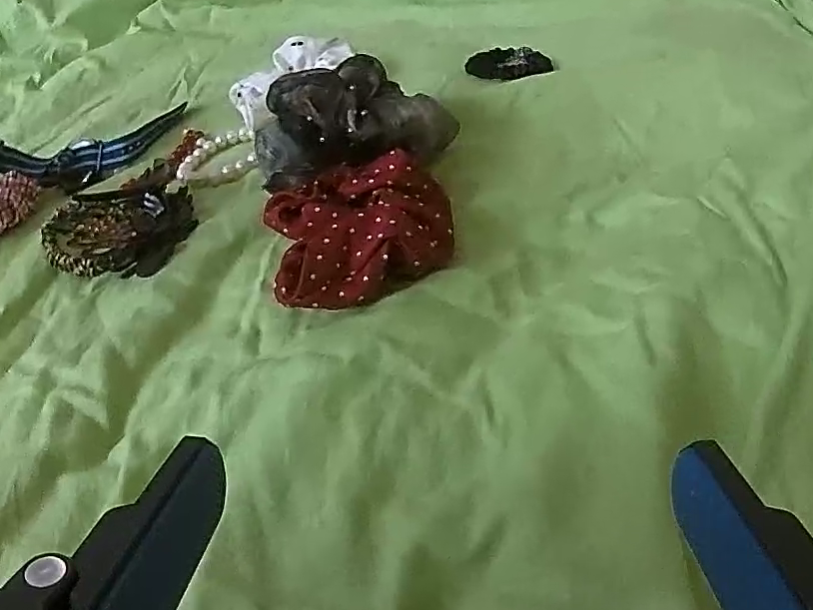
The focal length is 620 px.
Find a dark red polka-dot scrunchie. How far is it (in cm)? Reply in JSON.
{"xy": [373, 228], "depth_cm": 23.5}
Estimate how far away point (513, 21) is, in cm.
44.8
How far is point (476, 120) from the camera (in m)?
0.34
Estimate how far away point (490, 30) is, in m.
0.44
